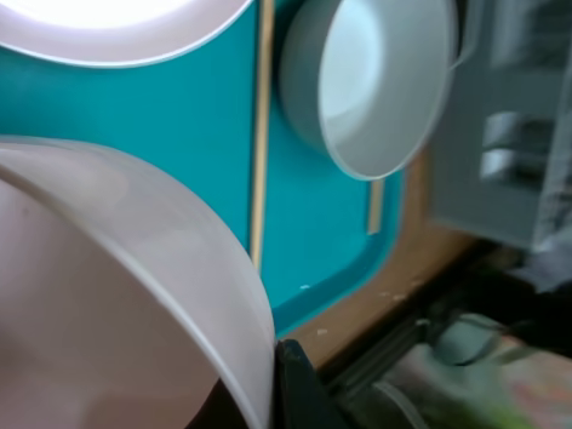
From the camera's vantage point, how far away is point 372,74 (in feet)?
0.905

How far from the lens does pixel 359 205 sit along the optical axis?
1.058 feet

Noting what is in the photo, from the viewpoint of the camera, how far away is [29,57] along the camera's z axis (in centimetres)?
14.8

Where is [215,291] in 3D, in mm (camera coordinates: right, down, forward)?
(-14, 15, 77)

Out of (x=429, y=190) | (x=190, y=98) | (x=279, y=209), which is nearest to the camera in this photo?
(x=190, y=98)

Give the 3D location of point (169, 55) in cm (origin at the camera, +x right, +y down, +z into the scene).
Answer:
(-4.8, -6.6, 16.1)

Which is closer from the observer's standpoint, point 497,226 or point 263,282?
point 263,282

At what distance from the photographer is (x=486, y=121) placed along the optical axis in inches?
12.37

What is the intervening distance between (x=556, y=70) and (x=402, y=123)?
0.344ft

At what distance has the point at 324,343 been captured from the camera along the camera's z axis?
360mm

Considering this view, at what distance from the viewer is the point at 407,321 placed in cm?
42.8

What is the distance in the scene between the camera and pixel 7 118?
150mm

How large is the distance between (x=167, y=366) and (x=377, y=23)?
236mm

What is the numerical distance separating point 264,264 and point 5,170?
0.702ft

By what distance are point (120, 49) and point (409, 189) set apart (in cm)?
28.2

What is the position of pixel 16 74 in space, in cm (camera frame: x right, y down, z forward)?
(-10.4, -5.4, 14.7)

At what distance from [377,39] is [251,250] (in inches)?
6.42

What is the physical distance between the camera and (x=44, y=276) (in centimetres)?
13.5

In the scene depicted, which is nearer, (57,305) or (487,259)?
(57,305)

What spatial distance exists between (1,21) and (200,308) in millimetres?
130

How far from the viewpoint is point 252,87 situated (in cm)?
22.0

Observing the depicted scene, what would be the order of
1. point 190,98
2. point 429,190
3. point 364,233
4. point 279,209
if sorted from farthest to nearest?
1. point 429,190
2. point 364,233
3. point 279,209
4. point 190,98

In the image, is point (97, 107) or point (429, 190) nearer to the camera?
point (97, 107)
